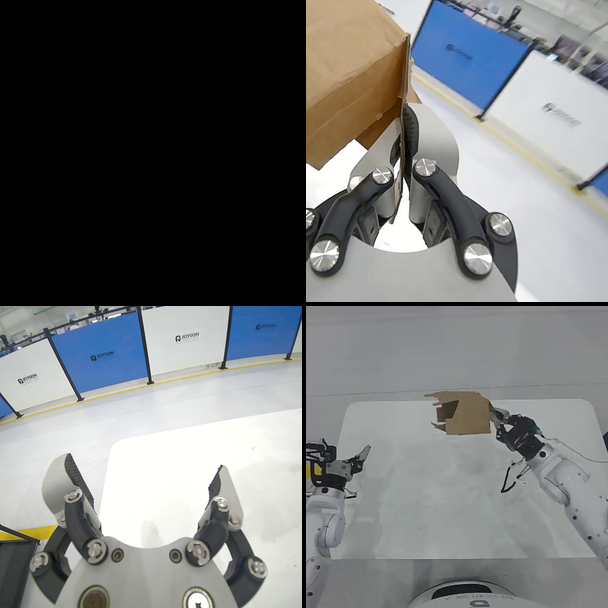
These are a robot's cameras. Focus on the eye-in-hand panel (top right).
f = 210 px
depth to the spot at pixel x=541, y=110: 2.71 meters
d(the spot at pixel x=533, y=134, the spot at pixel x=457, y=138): 1.22 meters
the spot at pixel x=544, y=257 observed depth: 1.63 meters
